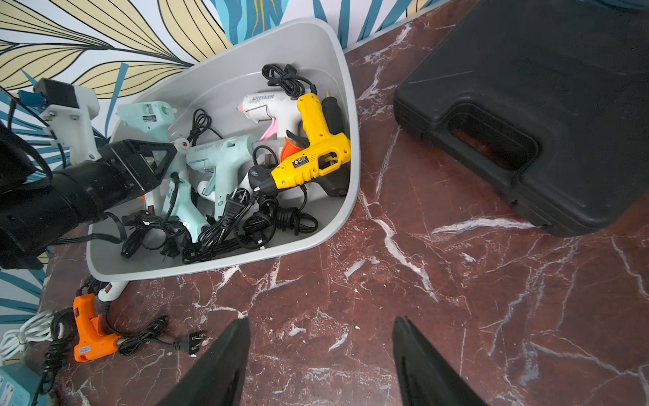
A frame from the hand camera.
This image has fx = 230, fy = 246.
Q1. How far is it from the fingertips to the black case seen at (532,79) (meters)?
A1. 0.303 meters away.

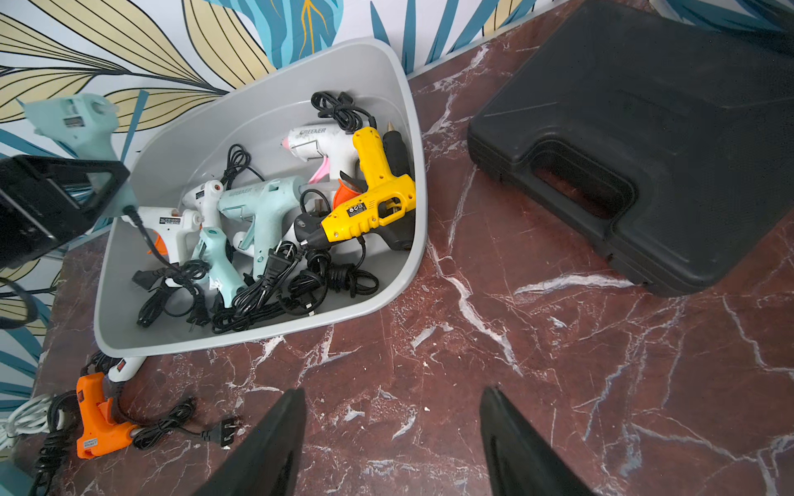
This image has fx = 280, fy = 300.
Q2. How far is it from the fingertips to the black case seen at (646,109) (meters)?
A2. 0.304 meters away.

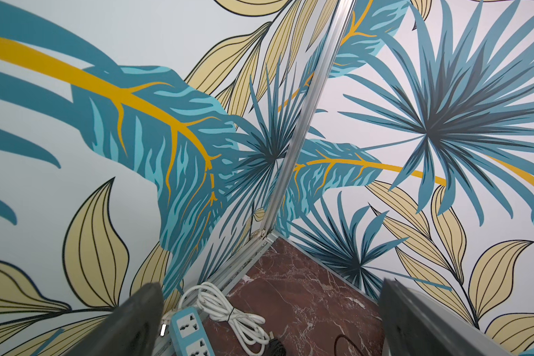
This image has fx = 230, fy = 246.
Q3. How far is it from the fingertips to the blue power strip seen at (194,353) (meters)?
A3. 0.427 meters away.

